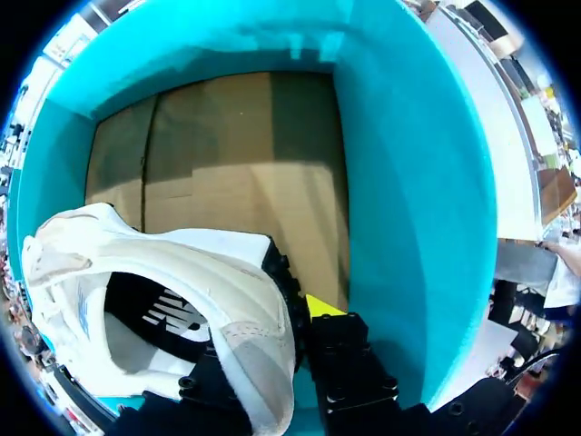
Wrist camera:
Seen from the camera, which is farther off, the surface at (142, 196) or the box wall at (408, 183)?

the surface at (142, 196)

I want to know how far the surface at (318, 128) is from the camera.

~168 millimeters

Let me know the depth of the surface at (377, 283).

~114 millimeters

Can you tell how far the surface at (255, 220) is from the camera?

~165 millimeters

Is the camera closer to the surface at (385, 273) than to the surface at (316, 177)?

yes

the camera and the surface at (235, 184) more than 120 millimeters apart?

yes

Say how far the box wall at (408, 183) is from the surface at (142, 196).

~233 millimeters

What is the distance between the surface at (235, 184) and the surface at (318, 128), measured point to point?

~95 millimeters

